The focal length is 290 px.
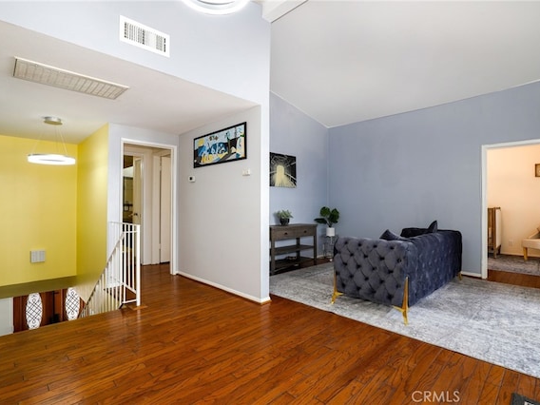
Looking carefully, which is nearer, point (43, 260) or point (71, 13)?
point (71, 13)

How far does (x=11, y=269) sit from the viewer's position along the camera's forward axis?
17.0 feet

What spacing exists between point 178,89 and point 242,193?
147 cm

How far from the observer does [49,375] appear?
205 cm

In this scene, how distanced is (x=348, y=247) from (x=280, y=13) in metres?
3.01

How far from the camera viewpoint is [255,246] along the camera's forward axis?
12.1 ft

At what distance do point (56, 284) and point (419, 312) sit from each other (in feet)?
20.7

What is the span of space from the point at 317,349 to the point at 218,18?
3497 millimetres

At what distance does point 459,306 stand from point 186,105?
164 inches

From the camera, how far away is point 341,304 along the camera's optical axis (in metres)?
3.56

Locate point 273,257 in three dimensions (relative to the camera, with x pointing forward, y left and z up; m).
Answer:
(4.99, -0.05, -0.95)

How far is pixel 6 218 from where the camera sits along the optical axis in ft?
16.8

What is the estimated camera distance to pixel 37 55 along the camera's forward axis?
237 centimetres

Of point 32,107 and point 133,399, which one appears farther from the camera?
point 32,107

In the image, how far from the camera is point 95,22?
7.64 feet

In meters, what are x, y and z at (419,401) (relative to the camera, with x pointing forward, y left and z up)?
(1.84, -0.95, -1.27)

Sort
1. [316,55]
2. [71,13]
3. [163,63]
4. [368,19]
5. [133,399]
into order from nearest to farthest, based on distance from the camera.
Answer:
[133,399]
[71,13]
[163,63]
[368,19]
[316,55]

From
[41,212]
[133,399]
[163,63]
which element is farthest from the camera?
[41,212]

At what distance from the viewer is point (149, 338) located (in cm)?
265

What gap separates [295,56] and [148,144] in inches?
109

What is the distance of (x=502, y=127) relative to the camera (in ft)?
15.5

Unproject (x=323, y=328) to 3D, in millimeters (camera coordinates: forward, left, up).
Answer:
(2904, -538, -1269)

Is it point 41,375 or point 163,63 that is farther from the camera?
point 163,63
